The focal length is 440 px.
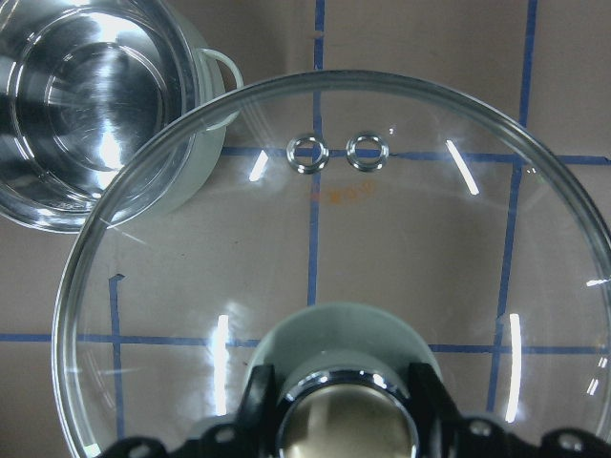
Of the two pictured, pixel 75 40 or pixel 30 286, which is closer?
pixel 75 40

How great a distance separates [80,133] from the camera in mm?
469

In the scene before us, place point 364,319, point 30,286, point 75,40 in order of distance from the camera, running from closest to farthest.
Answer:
point 364,319
point 75,40
point 30,286

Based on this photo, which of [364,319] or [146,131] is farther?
[146,131]

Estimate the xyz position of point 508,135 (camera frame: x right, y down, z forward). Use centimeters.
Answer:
(9.0, -4.1, 20.0)

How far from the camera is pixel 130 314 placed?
54.7 centimetres

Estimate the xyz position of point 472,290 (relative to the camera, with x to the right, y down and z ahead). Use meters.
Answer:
(0.196, 0.079, 0.539)

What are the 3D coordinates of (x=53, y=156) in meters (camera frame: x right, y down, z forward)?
(-0.272, -0.074, 0.465)

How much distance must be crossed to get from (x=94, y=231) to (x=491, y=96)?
0.452 metres

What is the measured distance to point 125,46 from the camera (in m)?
0.451

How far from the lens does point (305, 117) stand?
0.497 metres

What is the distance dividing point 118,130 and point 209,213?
0.133 metres

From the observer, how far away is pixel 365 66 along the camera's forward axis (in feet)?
1.640

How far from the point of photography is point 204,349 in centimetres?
55.2

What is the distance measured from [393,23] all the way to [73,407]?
47.1 cm

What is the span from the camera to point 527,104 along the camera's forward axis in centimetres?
50.4

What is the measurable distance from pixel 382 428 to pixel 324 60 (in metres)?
0.451

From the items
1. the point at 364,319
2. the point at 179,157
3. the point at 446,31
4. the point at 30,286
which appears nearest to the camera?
the point at 364,319

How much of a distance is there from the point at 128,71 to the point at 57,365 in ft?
1.157

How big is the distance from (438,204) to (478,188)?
50 mm

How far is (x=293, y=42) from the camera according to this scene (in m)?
0.495

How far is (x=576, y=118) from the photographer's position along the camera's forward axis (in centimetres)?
50.5

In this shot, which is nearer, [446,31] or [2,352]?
[446,31]
